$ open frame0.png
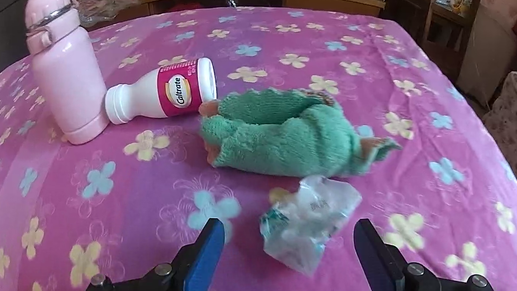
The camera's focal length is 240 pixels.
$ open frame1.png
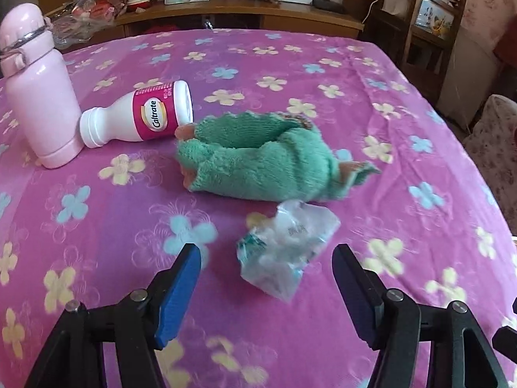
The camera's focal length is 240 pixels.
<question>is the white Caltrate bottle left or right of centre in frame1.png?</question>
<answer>left</answer>
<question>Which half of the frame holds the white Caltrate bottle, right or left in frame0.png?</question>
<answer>left</answer>
